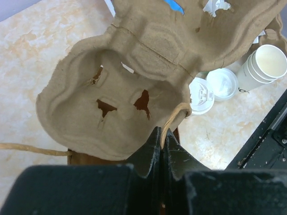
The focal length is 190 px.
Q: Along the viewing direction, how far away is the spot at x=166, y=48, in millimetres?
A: 132 mm
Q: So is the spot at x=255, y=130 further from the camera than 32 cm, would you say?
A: yes
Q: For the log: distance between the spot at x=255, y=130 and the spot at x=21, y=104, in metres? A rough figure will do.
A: 0.63 m
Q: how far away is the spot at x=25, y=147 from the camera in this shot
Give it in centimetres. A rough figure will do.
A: 47 cm
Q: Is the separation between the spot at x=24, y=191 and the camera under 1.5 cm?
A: no
